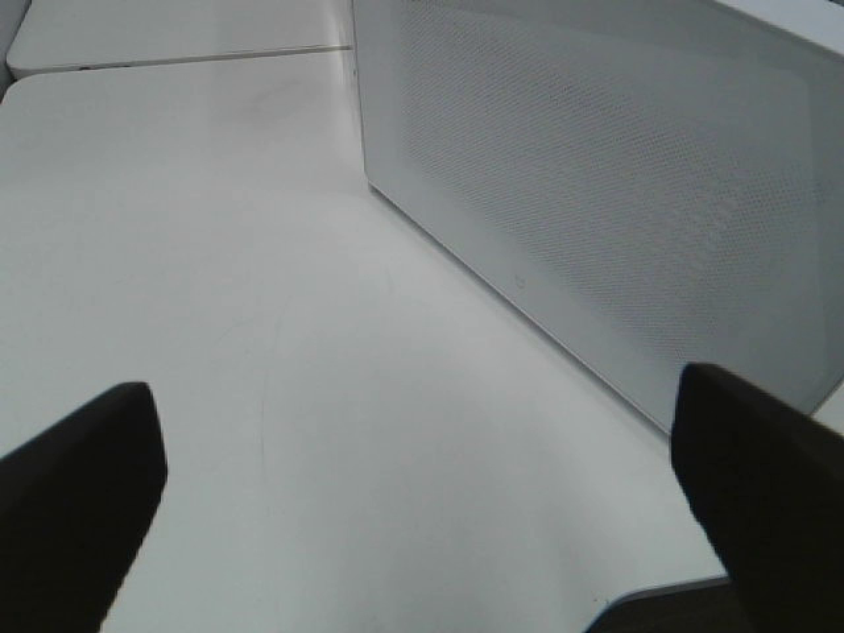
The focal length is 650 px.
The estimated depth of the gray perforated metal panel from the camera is 0.30 m.
